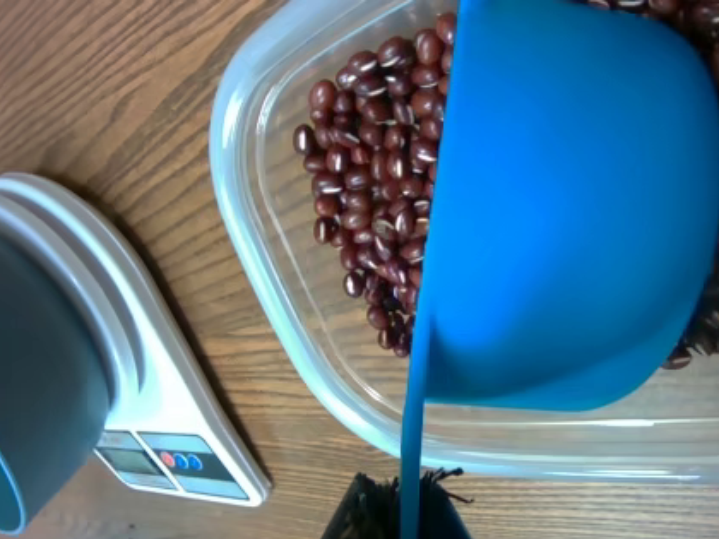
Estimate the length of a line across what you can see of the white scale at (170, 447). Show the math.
True span ≈ 21.7 cm
Opposite edges: (2, 175), (211, 501)
Span in pixels = √((211 - 2)² + (501 - 175)²) = 387 px
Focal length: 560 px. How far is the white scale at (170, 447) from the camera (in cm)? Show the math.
Depth = focal length × true span / span in pixels = 560 × 21.7 / 387 = 31.4 cm
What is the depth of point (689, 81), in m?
0.10
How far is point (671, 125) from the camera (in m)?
0.10
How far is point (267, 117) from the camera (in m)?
0.13
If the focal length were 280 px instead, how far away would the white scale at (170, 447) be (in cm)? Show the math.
Depth = focal length × true span / span in pixels = 280 × 21.7 / 387 = 15.7 cm
